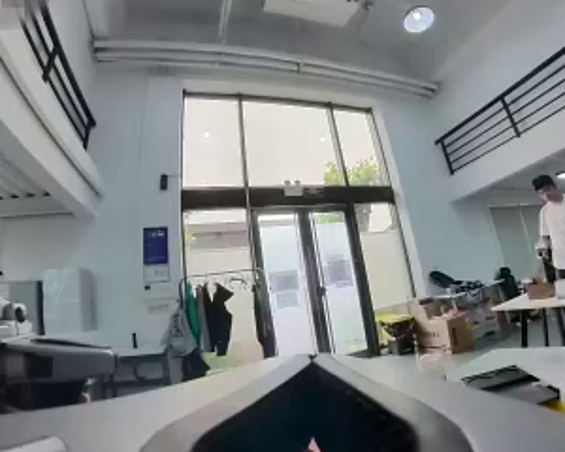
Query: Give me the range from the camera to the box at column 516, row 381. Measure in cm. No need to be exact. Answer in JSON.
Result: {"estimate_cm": 59}
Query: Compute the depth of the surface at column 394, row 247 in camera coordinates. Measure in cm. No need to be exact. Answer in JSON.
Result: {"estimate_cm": 448}
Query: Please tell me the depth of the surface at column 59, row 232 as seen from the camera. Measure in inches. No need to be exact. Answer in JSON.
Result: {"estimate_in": 119}
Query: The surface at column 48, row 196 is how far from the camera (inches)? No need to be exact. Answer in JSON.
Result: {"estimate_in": 111}
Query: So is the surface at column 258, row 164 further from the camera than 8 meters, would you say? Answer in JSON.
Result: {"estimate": false}
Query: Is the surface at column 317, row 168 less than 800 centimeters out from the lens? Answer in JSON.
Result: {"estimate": true}
